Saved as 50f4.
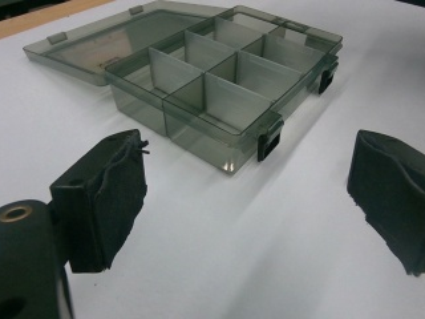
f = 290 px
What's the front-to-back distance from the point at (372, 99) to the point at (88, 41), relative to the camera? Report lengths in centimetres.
5.9
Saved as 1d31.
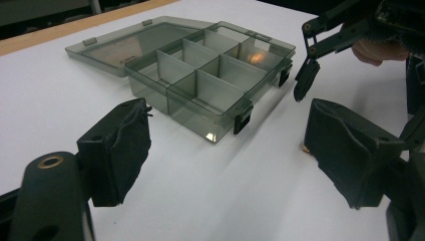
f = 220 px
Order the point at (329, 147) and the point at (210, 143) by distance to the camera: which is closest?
point at (329, 147)
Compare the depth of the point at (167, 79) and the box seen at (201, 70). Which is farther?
point at (167, 79)
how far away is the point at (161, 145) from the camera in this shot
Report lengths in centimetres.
21.5
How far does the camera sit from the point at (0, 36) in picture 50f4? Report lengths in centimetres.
38.3
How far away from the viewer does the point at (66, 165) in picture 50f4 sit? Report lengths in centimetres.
21.7
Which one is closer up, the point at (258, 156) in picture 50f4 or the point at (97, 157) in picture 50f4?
point at (97, 157) in picture 50f4
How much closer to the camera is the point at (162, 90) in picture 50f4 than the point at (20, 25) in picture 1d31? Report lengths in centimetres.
116.1
